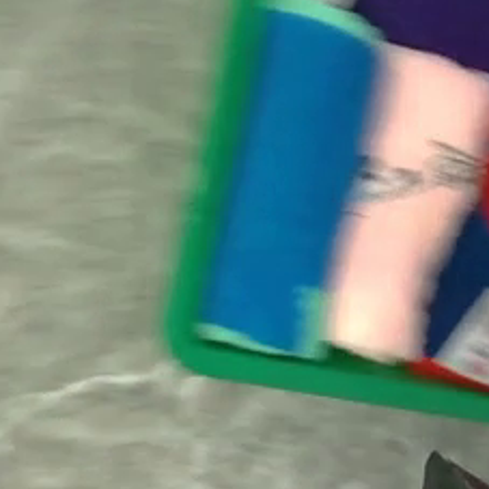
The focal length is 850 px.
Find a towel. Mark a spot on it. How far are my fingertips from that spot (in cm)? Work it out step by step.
Where the fingertips would meet: at (201, 475), depth ≈ 14.9 cm
Towel: at (313, 82), depth ≈ 31.2 cm
Forward = object depth − fingertip depth = 31.2 − 14.9 = 16.3 cm
Right of the fingertips ≈ 3.5 cm
Down from the fingertips ≈ -12.5 cm
Straight-line distance = √(forward² + right² + down²) = √(16.3² + 3.5² + (-12.5)²) = 20.8 cm
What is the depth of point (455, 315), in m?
0.360
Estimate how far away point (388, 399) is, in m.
0.353
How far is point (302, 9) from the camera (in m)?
0.305
